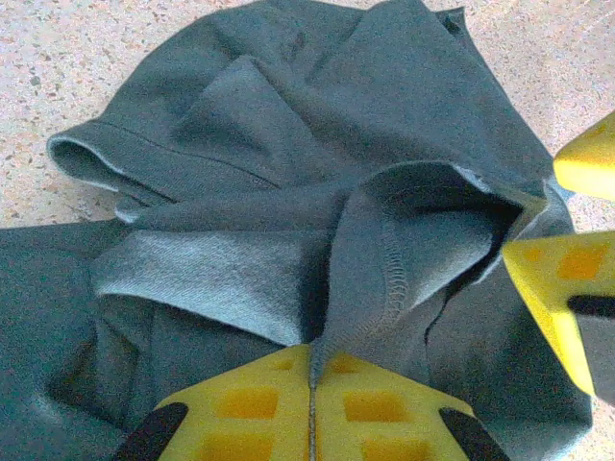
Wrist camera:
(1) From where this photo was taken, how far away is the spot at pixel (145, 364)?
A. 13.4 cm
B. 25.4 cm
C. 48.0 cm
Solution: A. 13.4 cm
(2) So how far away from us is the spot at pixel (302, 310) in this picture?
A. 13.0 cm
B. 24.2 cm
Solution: A. 13.0 cm
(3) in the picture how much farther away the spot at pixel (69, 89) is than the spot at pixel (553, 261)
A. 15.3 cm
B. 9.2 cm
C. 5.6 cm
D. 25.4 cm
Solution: B. 9.2 cm
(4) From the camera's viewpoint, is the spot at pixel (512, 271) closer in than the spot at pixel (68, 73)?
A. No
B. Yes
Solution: B. Yes
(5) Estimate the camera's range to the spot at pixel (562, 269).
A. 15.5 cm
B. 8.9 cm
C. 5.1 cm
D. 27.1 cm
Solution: B. 8.9 cm
